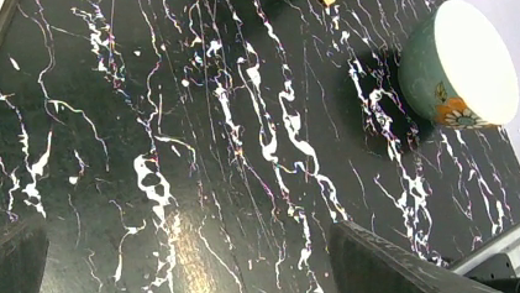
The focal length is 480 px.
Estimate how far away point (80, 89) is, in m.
0.37
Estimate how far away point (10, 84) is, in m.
0.34
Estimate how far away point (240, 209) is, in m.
0.42
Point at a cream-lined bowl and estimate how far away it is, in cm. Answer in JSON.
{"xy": [461, 63], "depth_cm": 52.7}
